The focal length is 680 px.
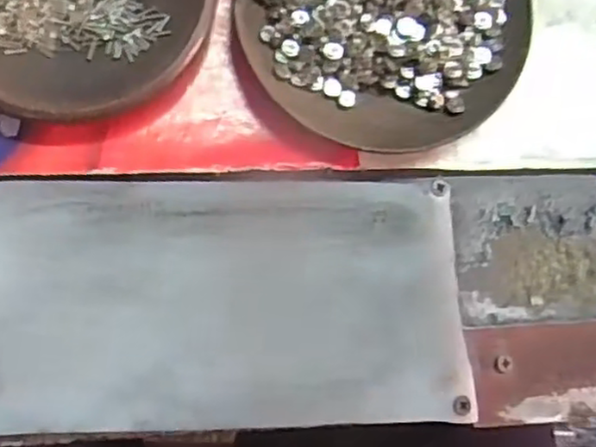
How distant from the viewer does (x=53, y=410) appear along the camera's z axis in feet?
0.79

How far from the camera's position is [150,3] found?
26.7 centimetres

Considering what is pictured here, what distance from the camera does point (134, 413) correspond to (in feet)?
0.81

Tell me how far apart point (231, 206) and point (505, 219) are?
0.11m

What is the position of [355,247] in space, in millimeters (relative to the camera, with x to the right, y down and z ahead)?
(21, 9, 270)

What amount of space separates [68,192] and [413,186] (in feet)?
0.44

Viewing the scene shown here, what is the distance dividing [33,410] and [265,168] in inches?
4.98

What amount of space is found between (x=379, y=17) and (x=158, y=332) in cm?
14.9

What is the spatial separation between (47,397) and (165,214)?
0.08 m

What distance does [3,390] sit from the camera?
23.7 centimetres

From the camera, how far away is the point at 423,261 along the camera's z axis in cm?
27.3

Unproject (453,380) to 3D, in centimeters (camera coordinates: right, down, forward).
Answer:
(5.7, 5.9, 26.9)

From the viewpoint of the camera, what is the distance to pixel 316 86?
274 millimetres

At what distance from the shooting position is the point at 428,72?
0.902 feet

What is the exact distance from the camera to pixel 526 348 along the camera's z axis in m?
0.28

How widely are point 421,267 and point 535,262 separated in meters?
0.05

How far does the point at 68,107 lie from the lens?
250 mm

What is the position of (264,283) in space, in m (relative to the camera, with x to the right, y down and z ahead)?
(-0.014, 0.023, 0.261)
